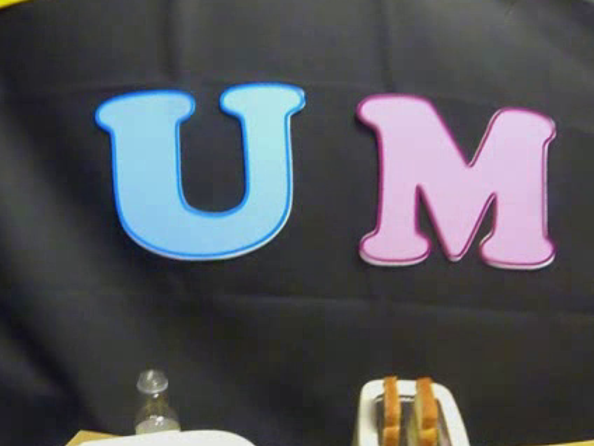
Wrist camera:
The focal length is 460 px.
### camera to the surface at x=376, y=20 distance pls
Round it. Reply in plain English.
It's about 69 cm away.

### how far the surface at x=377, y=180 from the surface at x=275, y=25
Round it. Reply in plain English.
33 cm or so.

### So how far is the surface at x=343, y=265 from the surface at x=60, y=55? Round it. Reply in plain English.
About 62 cm apart.

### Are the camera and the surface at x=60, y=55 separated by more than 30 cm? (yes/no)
Yes

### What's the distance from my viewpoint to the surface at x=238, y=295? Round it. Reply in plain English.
The camera is 68 cm from the surface at x=238, y=295.

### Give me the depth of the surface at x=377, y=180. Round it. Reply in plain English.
It's 70 cm away.

